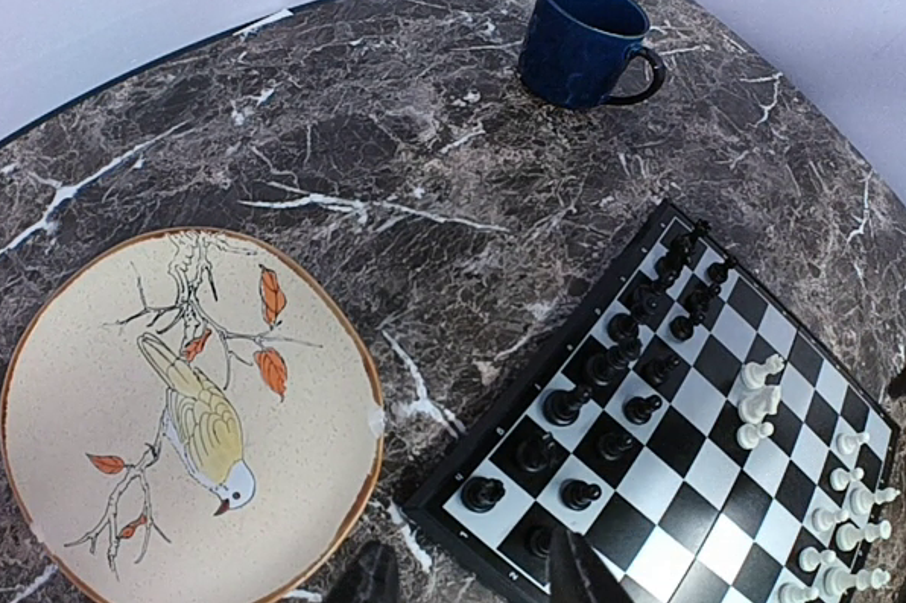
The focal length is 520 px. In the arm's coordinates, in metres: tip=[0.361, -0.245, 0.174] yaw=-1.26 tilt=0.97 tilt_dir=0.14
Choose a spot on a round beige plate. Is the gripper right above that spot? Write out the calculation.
Round beige plate: at (81, 372)
Where the gripper would land: (397, 560)
Offset right in the picture ≈ -0.173 m
Offset up in the picture ≈ 0.072 m
Picture right, in the arm's axes = (cos(yaw), sin(yaw)) = (cos(-1.26), sin(-1.26)) = (0.306, -0.952)
Picture up, in the arm's axes = (-sin(yaw), cos(yaw)) = (0.952, 0.306)
Move = offset right × picture right + offset up × picture up = -0.173 × (0.306, -0.952) + 0.072 × (0.952, 0.306) = (0.016, 0.187) m
Target = tip + move = (0.361, -0.245) + (0.016, 0.187) = (0.377, -0.058) m
Distance to move = √(0.016² + 0.187²) = 0.188 m
Lined up (within 0.02 m)? 0.188 ≥ 0.02, so no
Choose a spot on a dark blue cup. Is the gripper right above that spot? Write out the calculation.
Dark blue cup: at (582, 38)
Where the gripper would land: (397, 560)
Offset right in the picture ≈ 0.107 m
Offset up in the picture ≈ 0.324 m
Picture right, in the arm's axes = (cos(yaw), sin(yaw)) = (cos(-1.26), sin(-1.26)) = (0.306, -0.952)
Picture up, in the arm's axes = (-sin(yaw), cos(yaw)) = (0.952, 0.306)
Move = offset right × picture right + offset up × picture up = 0.107 × (0.306, -0.952) + 0.324 × (0.952, 0.306) = (0.341, -0.003) m
Target = tip + move = (0.361, -0.245) + (0.341, -0.003) = (0.702, -0.248) m
Distance to move = √(0.341² + (-0.003)²) = 0.341 m
Lined up (within 0.02 m)? 0.341 ≥ 0.02, so no
